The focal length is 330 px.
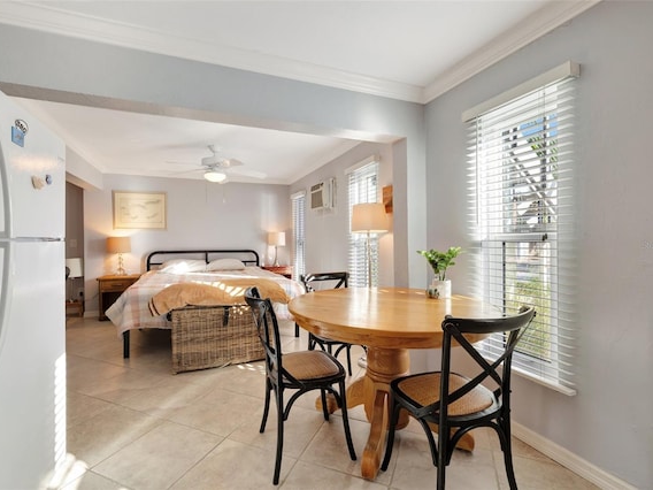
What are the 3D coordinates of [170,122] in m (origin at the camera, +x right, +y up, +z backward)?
(-1.64, 1.28, -3.38)

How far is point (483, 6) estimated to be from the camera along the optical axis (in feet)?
6.04

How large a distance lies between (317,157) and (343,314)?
142 inches

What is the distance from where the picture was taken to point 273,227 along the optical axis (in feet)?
21.6

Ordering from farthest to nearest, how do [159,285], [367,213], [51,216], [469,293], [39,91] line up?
[159,285]
[367,213]
[469,293]
[39,91]
[51,216]

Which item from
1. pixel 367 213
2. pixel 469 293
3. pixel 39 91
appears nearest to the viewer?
pixel 39 91

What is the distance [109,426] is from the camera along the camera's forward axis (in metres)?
2.13

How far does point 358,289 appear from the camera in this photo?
263 centimetres

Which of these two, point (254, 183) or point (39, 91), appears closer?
point (39, 91)

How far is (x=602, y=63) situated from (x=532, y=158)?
1.67 feet

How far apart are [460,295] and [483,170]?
92 centimetres

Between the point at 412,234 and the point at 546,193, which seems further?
the point at 412,234

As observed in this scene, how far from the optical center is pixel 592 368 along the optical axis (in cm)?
171

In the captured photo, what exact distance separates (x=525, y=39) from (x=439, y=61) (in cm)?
54

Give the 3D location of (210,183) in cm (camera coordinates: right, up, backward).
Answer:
(-218, 116, -609)

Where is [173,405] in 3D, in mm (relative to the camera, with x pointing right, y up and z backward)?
(-1156, -1202, -2424)

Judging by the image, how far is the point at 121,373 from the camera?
9.82ft

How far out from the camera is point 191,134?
3743mm

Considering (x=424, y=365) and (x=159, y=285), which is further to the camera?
(x=159, y=285)

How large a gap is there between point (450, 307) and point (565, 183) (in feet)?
2.98

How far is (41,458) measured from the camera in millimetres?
1466

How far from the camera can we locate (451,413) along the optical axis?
1.42m

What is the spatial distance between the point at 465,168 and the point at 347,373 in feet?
6.48
